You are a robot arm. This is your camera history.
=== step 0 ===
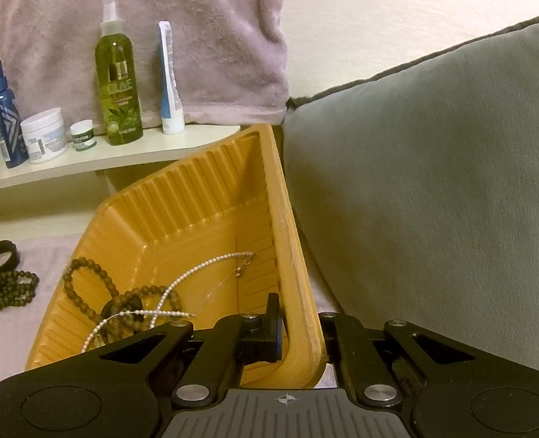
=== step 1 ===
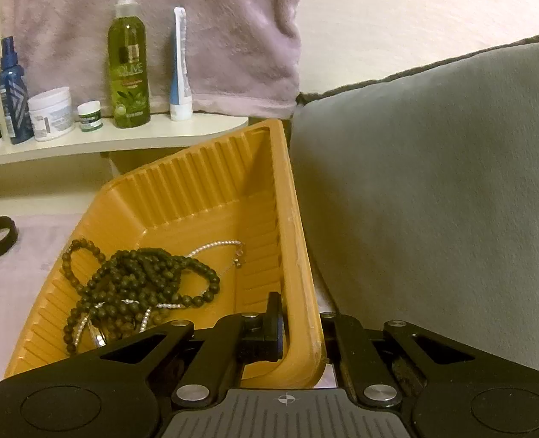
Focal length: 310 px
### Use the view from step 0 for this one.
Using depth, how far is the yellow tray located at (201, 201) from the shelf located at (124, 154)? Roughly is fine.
approximately 107 millimeters

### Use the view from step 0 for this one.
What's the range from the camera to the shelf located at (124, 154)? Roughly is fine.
approximately 325 millimeters

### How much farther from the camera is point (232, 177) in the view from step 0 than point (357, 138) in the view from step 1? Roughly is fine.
72 millimeters

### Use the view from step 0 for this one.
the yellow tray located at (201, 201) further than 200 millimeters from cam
yes

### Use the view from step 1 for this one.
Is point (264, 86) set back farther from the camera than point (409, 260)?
yes

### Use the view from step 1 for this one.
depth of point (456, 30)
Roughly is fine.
approximately 365 millimeters

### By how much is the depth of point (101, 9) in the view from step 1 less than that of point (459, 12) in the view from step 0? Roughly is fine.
76 millimeters

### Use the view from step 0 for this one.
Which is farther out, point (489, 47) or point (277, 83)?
point (277, 83)

